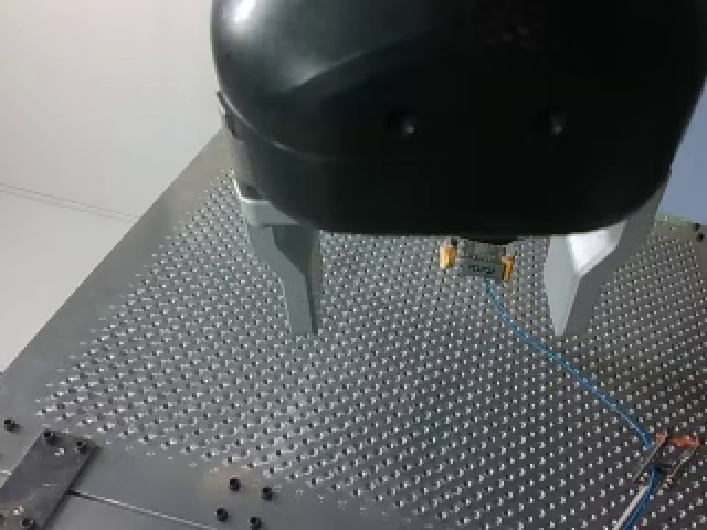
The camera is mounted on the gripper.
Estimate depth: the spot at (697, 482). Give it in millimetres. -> The spot at (697, 482) sits about 665 millimetres away.
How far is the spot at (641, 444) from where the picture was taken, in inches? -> That's 27.4 inches.
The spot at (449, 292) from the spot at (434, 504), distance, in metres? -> That's roughly 0.311 metres.
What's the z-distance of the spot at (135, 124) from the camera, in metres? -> Its depth is about 1.803 metres.
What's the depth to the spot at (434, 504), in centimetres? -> Its depth is about 61.0 centimetres.
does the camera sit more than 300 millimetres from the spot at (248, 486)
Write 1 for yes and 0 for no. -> 1
